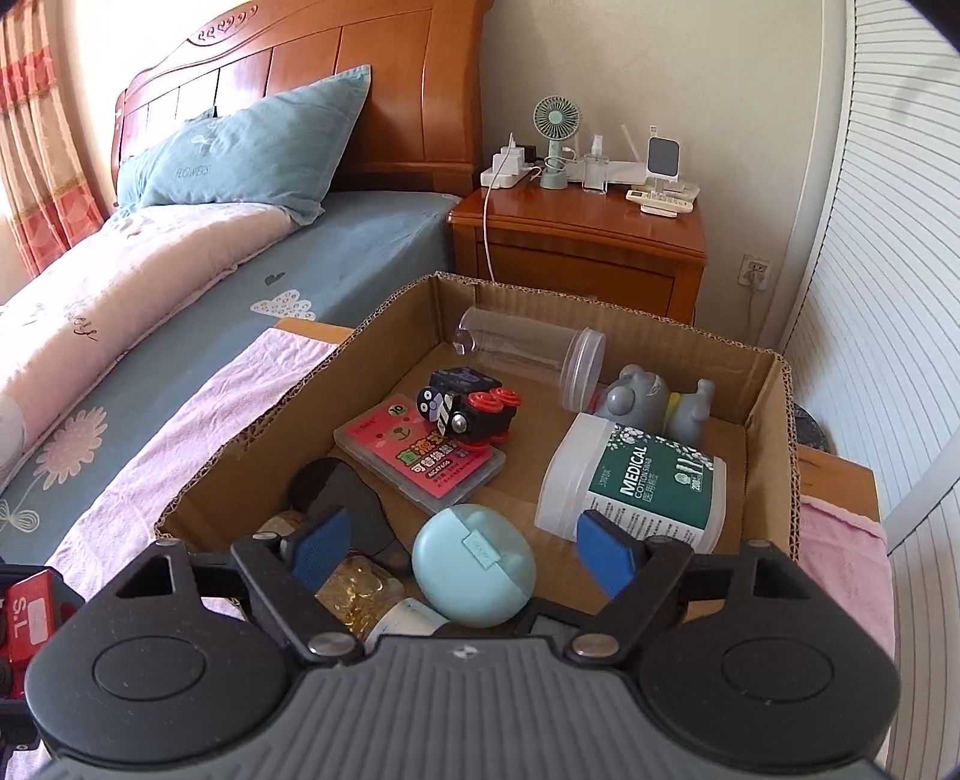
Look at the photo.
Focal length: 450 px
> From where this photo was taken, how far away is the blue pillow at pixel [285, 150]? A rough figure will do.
Somewhere near 78 cm.
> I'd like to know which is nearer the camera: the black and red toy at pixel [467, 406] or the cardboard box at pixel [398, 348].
The black and red toy is the nearer one.
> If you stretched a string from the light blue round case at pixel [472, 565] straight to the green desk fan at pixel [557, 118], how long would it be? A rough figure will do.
I'd say 91 cm.
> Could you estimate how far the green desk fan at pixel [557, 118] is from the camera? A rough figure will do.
About 77 cm from the camera.
